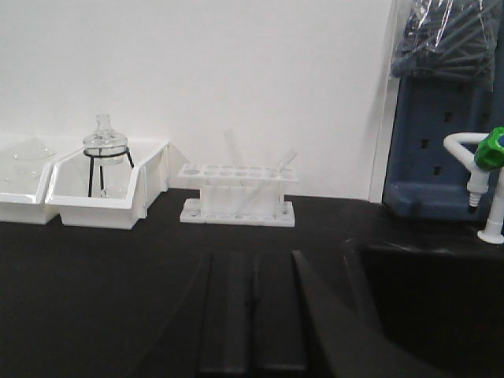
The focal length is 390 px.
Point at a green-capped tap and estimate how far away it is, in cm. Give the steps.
Position in the image: (489, 157)
Opposite edges: (489, 133), (489, 170)
Apparent span = 170 − 133 = 37 px
Actual span ≈ 5.9 cm
Distance = focal length × actual span ÷ apparent span = 390 × 5.9 ÷ 37 = 62.2 cm
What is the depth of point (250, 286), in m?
0.10
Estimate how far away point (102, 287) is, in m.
0.55
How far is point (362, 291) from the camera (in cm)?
56.2
